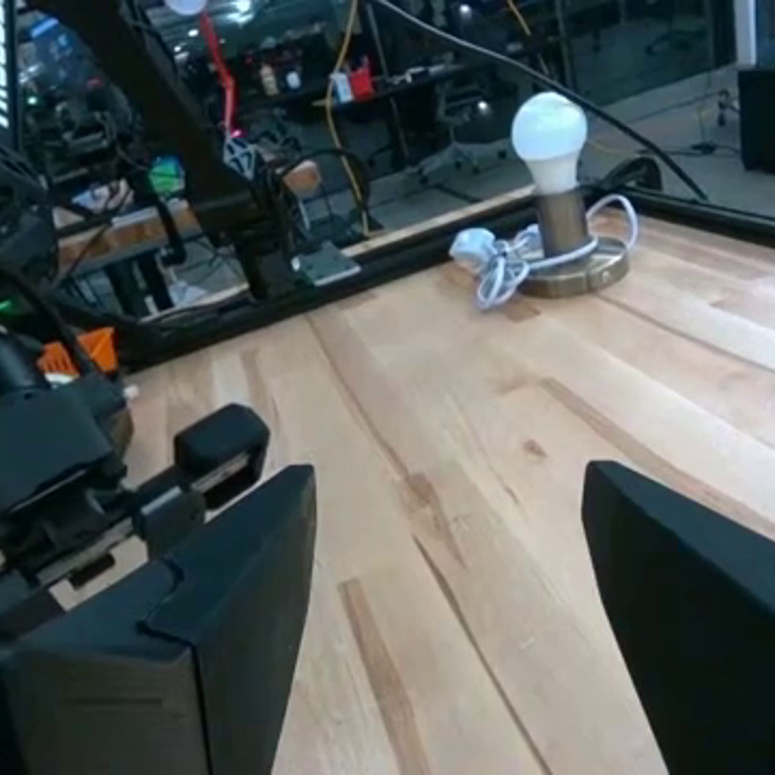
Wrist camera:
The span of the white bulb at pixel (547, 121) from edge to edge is 58 mm.
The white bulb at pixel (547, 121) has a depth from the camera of 574 mm.
